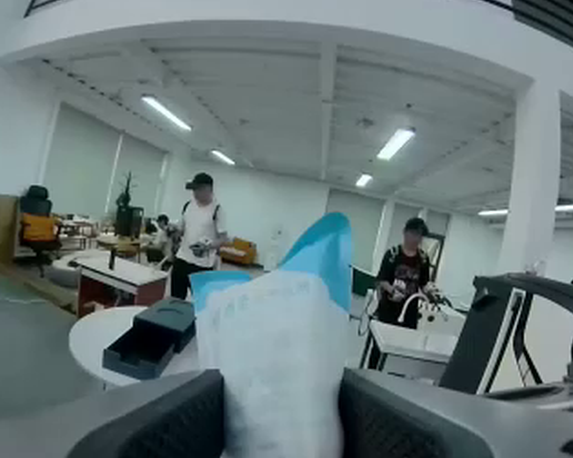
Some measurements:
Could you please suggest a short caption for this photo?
Gripper holding a packet indoors
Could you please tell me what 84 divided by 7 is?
84 divided by 7 is 12.
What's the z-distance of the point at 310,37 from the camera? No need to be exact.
I'd estimate 1.8 meters.
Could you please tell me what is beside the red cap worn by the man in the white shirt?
His cap is actually black.
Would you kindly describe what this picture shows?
A gripper holds a white and blue packet in a large bright room, where people stand near tables and other furniture.
